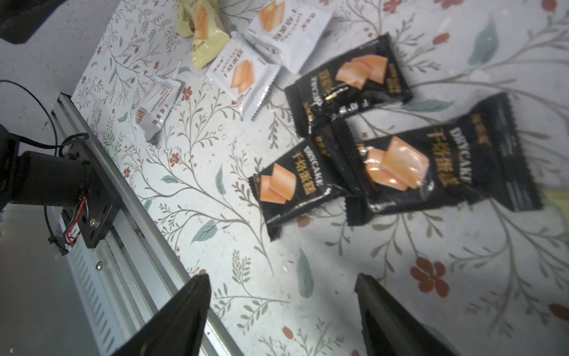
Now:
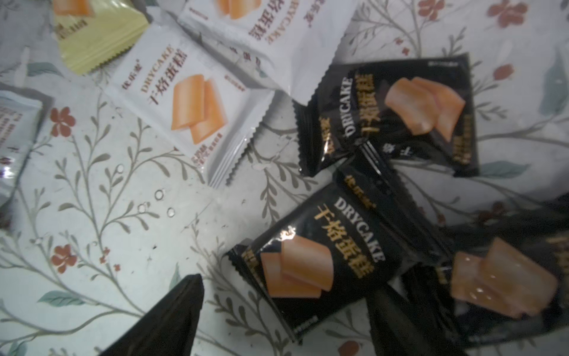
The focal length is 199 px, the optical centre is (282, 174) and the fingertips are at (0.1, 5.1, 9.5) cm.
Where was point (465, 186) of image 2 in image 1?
[400, 118]
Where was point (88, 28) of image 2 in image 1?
[204, 44]
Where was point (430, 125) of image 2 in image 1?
[364, 78]
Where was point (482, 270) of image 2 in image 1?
[384, 159]
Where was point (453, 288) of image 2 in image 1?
[369, 175]
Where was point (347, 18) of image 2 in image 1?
[325, 24]
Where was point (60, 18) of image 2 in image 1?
[195, 41]
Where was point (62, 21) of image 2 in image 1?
[195, 42]
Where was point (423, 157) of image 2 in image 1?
[378, 102]
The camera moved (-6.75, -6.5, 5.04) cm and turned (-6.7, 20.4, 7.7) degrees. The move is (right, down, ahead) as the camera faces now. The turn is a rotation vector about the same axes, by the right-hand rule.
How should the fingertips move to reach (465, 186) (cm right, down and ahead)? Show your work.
In image 1: (400, 118)
Lens distortion: small
Without the rotation = (400, 118) rotated by (6.7, -20.4, -7.7) degrees = (312, 91)
Shift in x = 312 - 465 = -153 px
Pixels from centre = 312 - 282 = 30 px
Depth = (focal length * move right - pixels from centre * move ahead) / shift = (199 * (-6.75) - 30 * 5.04) / (-153) = (-1343.25 - 151.2) / (-153) = -1494.45 / (-153) = 9.8 cm
Right of the camera = (x - centre x) * depth / focal length = (465 - 282) * 9.8 / 199 = 9.0 cm
Down from the camera = (y - centre y) * depth / focal length = (186 - 174) * 9.8 / 199 = 0.6 cm
From the fingertips = (right, down, depth) - fingertips = (9.0, 0.6, 9.8) - (0.1, 5.1, 9.5) = (8.9, -4.5, 0.3) cm
Is that point where the fingertips would close? no
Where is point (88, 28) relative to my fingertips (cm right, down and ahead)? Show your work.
In image 1: (204, 44)
Lens distortion: small, but non-square pixels can throw off triangulation
Depth: about 10.8 cm
Right of the camera: about -10.6 cm
Down from the camera: about -7.4 cm
From the fingertips = (right, down, depth) - fingertips = (-10.6, -7.4, 10.8) - (0.1, 5.1, 9.5) = (-10.7, -12.5, 1.3) cm
Is that point where the fingertips would close? no
